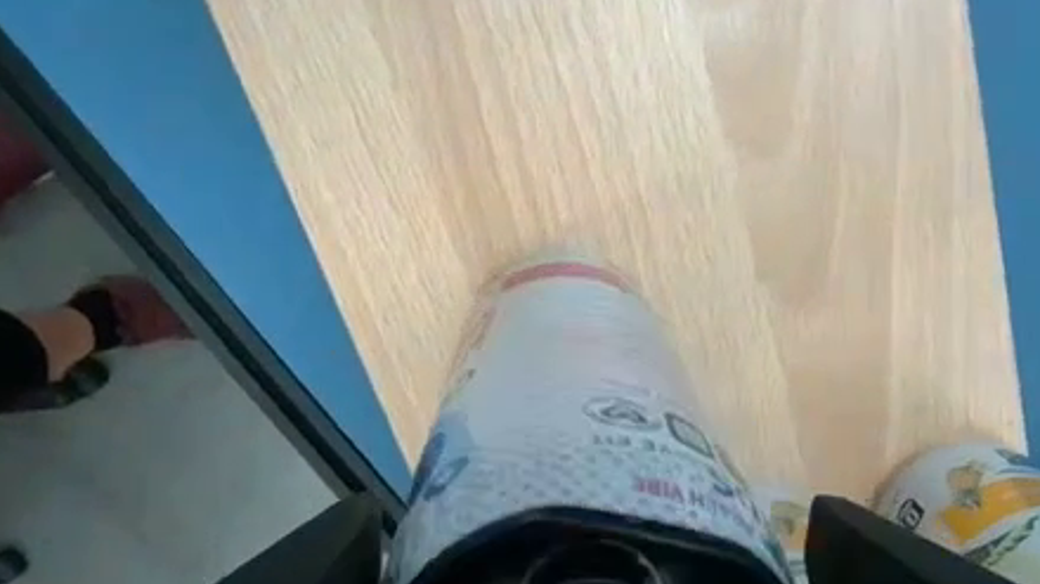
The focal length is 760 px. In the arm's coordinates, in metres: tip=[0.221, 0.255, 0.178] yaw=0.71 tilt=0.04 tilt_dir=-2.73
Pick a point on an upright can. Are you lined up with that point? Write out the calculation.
Upright can: pixel (585, 566)
Where the gripper would land: (608, 526)
Error right in the image ~ -0.003 m
Error up in the image ~ 0.008 m (as if seen from straight overhead; perspective puts the point's pixel below the landing spot)
Image right, in the arm's axes = (cos(yaw), sin(yaw)) = (cos(0.71), sin(0.71)) = (0.758, 0.652)
Image up, in the arm's axes = (-sin(yaw), cos(yaw)) = (-0.652, 0.758)
Move = error right * image right + error up * image up = -0.003 * (0.758, 0.652) + 0.008 * (-0.652, 0.758) = (-0.007, 0.004) m
Target = tip + move = (0.221, 0.255) + (-0.007, 0.004) = (0.214, 0.259) m
Length of the move = sqrt((-0.007)**2 + 0.004**2) = 0.008 m
Lined up (within 0.02 m)? 0.008 < 0.02, so yes
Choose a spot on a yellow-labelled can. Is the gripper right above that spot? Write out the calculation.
Yellow-labelled can: pixel (1022, 552)
Where the gripper would land: (608, 526)
Error right in the image ~ 0.114 m
Error up in the image ~ -0.052 m
Image right, in the arm's axes = (cos(yaw), sin(yaw)) = (cos(0.71), sin(0.71)) = (0.758, 0.652)
Image up, in the arm's axes = (-sin(yaw), cos(yaw)) = (-0.652, 0.758)
Move = error right * image right + error up * image up = 0.114 * (0.758, 0.652) + (-0.052) * (-0.652, 0.758) = (0.120, 0.035) m
Target = tip + move = (0.221, 0.255) + (0.120, 0.035) = (0.341, 0.290) m
Length of the move = sqrt(0.120**2 + 0.035**2) = 0.125 m
Lined up (within 0.02 m)? 0.125 >= 0.02, so no
